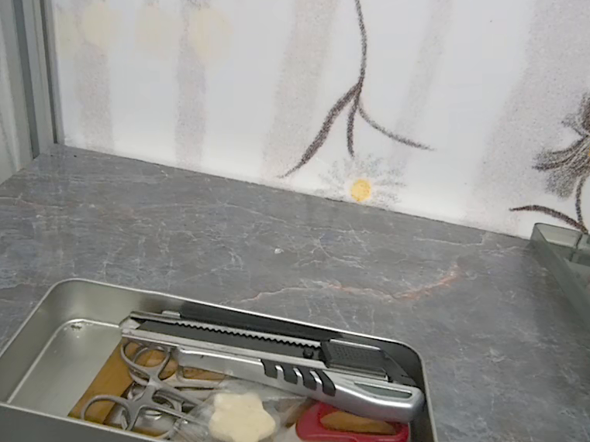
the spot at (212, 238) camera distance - 37 cm.
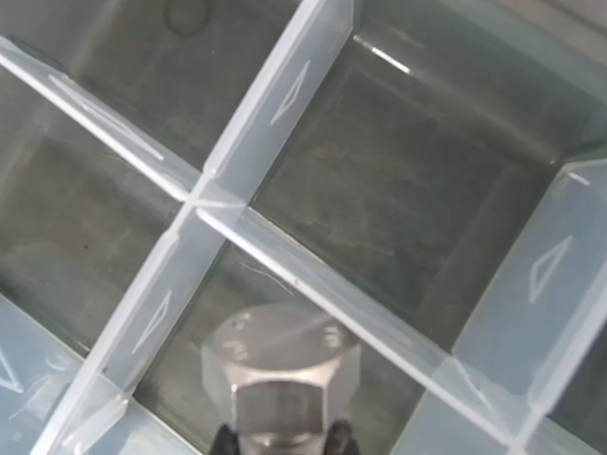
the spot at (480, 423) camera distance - 9 cm.
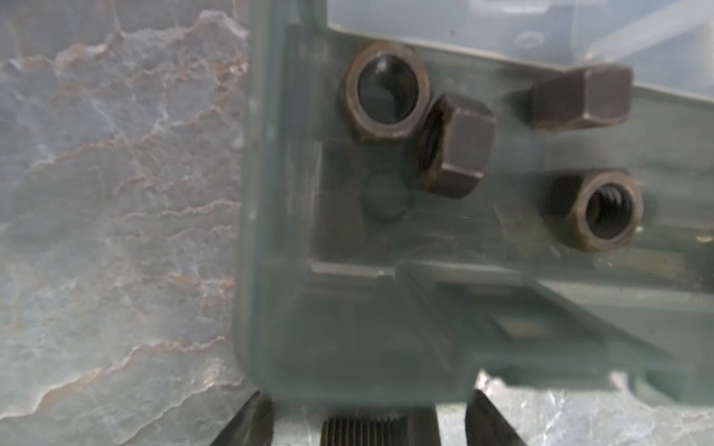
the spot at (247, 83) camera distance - 8 cm.
